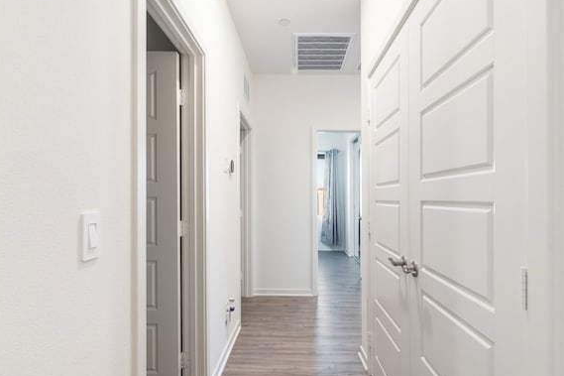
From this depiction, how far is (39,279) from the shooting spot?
0.72 m

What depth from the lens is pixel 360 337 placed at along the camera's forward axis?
115 inches

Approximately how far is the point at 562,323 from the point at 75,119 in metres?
1.15

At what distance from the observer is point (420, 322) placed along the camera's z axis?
1.41 m

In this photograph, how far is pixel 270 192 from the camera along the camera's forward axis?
4.26 m

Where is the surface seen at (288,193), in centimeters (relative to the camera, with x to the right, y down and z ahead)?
(9, 7, 425)

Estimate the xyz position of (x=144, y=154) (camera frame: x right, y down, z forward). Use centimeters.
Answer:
(-48, -12, 120)

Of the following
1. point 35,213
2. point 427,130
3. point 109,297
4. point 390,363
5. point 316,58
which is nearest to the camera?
point 35,213

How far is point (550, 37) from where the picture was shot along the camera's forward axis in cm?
65

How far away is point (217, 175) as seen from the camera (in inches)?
94.1

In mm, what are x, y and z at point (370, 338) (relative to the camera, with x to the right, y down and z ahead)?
(606, 1031, 2314)

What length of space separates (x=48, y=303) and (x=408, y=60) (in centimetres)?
159

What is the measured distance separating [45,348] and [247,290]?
139 inches

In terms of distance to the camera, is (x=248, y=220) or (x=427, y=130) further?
(x=248, y=220)

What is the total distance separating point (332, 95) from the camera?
14.0 feet

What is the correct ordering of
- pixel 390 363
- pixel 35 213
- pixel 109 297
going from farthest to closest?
pixel 390 363, pixel 109 297, pixel 35 213

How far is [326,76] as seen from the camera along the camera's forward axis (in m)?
4.26

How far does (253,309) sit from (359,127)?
2.50m

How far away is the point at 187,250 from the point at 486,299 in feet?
5.01

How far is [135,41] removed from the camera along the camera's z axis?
1138mm

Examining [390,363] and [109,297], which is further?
[390,363]

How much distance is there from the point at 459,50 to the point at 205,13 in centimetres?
157

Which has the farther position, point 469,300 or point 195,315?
point 195,315
